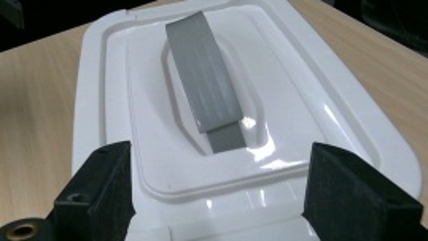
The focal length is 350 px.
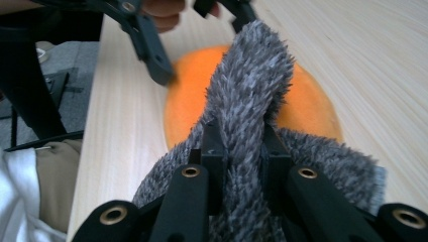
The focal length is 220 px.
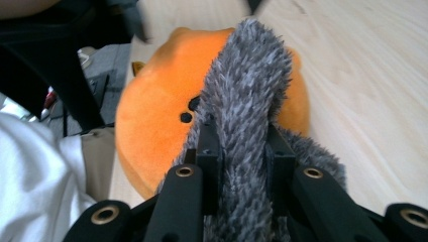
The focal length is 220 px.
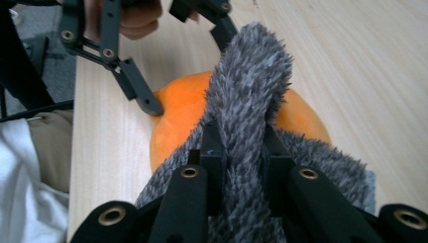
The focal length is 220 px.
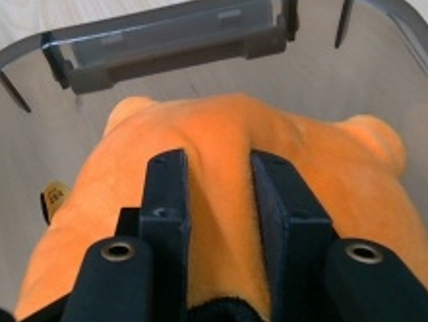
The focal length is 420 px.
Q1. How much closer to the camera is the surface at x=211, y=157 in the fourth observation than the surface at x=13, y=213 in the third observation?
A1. 14.0 cm

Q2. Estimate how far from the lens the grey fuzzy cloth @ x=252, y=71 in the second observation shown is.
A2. roughly 8.9 cm

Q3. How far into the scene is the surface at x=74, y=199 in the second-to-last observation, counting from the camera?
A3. roughly 19.7 cm

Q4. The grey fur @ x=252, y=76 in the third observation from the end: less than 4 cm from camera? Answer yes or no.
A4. no

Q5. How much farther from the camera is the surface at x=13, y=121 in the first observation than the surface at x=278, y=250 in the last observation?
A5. 33.1 cm

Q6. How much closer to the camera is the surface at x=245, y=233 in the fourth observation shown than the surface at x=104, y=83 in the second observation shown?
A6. 21.4 cm

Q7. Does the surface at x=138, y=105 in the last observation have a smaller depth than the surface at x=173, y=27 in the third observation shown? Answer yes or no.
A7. yes

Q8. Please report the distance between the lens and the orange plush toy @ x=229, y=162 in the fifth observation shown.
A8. roughly 9.6 cm

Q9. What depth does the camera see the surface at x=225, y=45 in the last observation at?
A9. roughly 17.1 cm

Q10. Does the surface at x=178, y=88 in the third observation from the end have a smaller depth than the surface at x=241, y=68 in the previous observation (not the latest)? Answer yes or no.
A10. no

